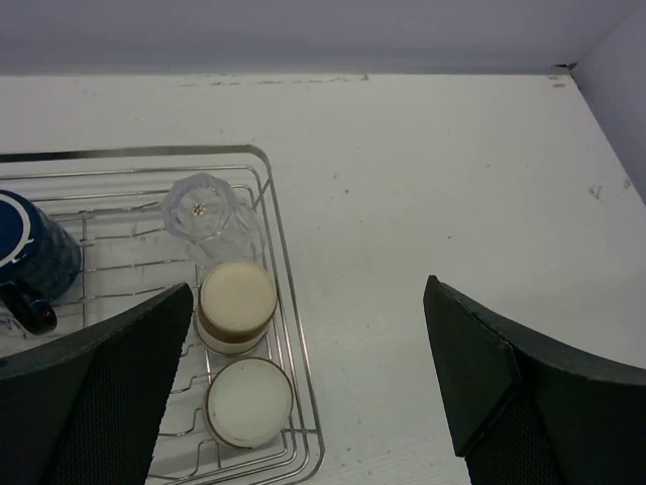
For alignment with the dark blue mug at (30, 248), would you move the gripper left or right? left
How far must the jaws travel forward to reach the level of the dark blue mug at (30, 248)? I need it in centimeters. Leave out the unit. 12.7
